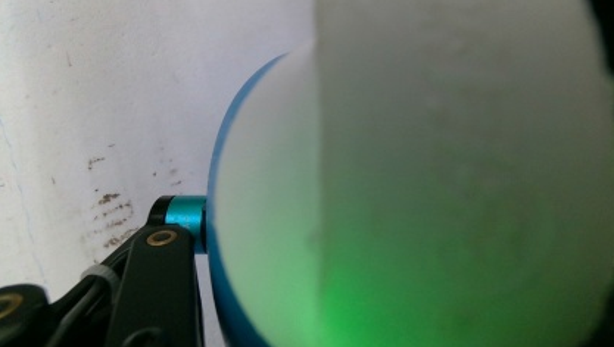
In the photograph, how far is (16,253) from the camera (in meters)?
0.244

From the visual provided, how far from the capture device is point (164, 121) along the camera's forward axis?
26.9cm

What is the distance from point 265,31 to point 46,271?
26.5 centimetres

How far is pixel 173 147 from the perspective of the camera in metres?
0.265

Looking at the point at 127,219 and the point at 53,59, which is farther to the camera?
the point at 53,59

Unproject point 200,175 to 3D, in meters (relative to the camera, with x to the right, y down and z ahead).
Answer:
(-0.087, 0.002, 0.261)

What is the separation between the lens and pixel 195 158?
0.264 m

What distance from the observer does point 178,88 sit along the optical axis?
27.5 centimetres

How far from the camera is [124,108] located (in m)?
0.270

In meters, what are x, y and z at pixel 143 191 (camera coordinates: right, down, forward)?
(-0.132, 0.015, 0.257)

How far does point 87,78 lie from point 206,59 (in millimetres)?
104

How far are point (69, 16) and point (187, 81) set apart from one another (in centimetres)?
12.7

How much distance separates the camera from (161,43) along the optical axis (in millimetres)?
284

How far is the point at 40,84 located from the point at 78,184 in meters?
0.098

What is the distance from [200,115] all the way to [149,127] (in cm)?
4.4

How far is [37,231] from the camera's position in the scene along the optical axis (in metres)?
0.247

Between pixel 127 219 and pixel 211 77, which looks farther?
pixel 211 77

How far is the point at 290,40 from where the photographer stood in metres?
0.290

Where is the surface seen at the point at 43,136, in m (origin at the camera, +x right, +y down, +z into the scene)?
(-0.219, -0.031, 0.263)

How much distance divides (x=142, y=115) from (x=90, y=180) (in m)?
0.066

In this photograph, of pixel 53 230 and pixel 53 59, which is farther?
pixel 53 59
